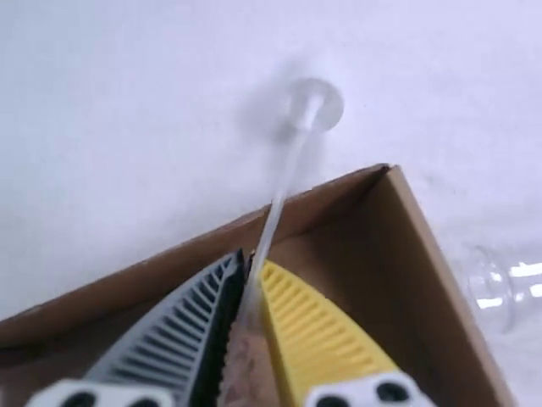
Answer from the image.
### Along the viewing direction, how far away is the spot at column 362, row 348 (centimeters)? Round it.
The spot at column 362, row 348 sits 9 cm from the camera.

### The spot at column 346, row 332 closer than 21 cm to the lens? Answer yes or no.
yes

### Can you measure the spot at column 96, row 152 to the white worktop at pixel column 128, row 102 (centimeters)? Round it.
Measured in 3D, the distance from the spot at column 96, row 152 to the white worktop at pixel column 128, row 102 is 3 cm.

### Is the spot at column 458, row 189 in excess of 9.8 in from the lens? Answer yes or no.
no

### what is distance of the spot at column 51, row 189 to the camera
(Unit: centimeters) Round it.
Measured from the camera, the spot at column 51, row 189 is 20 cm away.

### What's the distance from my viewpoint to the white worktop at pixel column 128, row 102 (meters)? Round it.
The camera sees the white worktop at pixel column 128, row 102 at a depth of 0.20 m.

